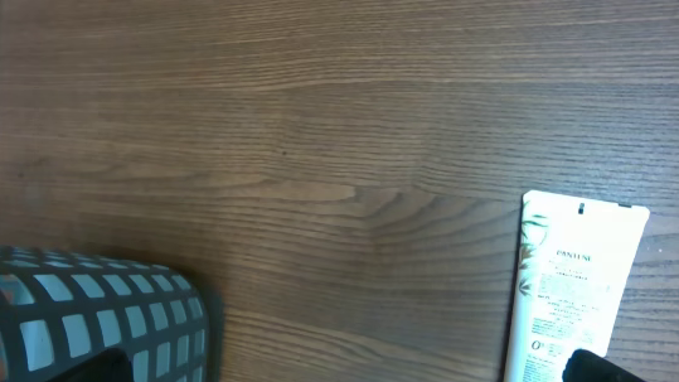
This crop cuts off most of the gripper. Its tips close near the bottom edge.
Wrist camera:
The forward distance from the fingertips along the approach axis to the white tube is 0.18 m.
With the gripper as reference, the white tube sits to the right.
